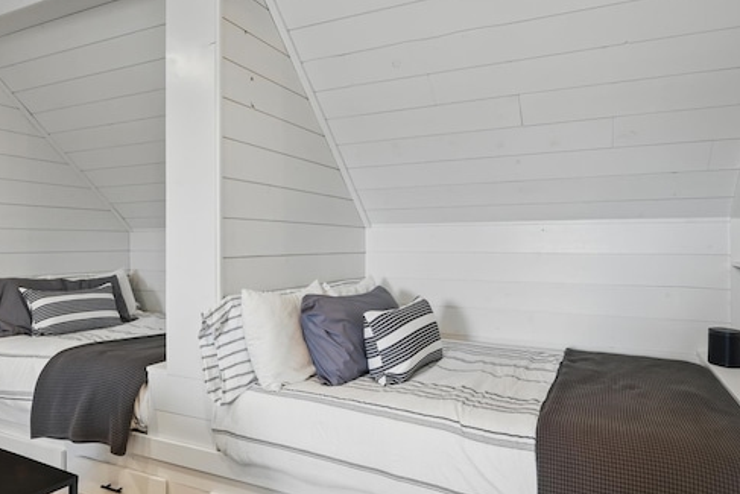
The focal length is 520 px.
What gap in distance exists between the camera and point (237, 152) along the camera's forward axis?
195 centimetres

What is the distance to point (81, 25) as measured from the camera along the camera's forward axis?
8.15 ft

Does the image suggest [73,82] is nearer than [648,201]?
No

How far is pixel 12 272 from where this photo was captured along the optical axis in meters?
2.99

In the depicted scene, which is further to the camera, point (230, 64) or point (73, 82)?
point (73, 82)

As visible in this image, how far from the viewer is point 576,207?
245 centimetres

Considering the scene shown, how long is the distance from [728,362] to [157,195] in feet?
9.89

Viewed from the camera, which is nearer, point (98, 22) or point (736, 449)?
point (736, 449)

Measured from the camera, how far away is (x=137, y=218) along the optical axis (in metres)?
3.45

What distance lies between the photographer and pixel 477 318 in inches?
108

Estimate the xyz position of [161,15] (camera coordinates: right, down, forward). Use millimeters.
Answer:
(-912, -1013, 2287)

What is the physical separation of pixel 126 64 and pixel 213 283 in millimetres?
1373

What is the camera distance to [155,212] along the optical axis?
10.9 ft

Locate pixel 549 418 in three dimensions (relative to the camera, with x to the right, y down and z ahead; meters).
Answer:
(0.50, 0.48, 1.44)

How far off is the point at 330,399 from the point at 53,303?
1.78 meters

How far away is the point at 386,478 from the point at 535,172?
1489 mm

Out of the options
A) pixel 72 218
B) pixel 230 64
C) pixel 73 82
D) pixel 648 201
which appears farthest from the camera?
pixel 72 218

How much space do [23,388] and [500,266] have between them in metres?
2.23

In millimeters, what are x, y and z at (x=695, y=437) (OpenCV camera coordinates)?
(825, 481, 1312)

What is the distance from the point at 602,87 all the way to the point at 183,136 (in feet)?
5.23

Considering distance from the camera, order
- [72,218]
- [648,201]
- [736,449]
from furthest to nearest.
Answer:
[72,218], [648,201], [736,449]

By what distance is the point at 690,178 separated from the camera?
2185 mm

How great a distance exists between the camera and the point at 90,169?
324 cm
